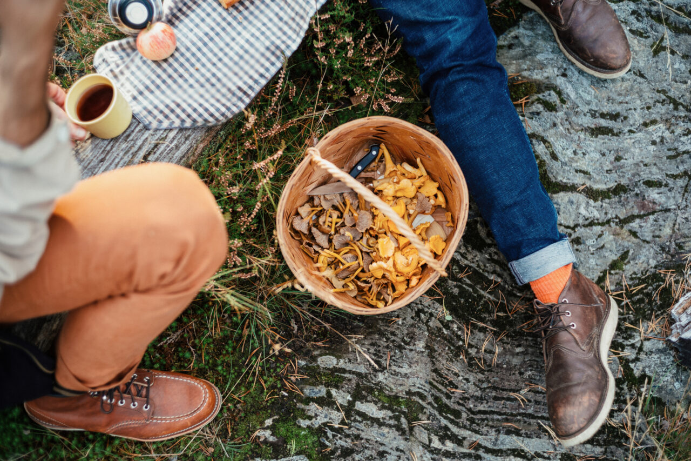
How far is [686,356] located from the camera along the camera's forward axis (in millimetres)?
2406

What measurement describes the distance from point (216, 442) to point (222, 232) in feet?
4.65

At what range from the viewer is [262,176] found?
2.39 m

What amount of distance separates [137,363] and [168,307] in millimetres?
487

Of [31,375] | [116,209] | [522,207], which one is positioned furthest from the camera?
[522,207]

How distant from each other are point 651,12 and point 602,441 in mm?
2731

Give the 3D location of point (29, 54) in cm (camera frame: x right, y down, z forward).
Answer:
(-77, -43, 99)

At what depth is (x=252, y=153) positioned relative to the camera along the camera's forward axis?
254 cm

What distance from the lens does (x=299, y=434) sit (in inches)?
91.0

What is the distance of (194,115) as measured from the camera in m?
2.30

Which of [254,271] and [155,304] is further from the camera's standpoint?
[254,271]

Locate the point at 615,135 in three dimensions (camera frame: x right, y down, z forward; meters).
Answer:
(1.72, -0.60, 2.59)

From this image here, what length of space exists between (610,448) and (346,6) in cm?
299

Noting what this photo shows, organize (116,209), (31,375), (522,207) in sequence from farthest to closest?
(522,207), (31,375), (116,209)

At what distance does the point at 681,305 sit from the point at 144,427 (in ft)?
10.4

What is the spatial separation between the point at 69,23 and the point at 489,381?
11.2 feet

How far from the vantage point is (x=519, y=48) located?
265cm

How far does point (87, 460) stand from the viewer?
2219 mm

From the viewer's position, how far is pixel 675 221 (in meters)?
2.54

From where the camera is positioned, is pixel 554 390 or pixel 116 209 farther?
pixel 554 390

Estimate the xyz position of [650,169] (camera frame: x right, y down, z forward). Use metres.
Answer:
(1.93, -0.38, 2.56)

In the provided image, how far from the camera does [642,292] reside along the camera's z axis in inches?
98.4
